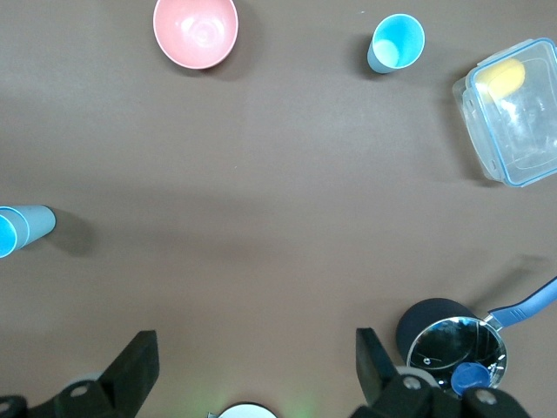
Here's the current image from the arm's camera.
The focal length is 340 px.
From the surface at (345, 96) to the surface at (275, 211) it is 23.8cm.
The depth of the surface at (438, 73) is 57.3cm.
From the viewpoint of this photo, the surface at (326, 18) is 56.4cm away.
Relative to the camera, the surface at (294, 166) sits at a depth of 61.0cm.
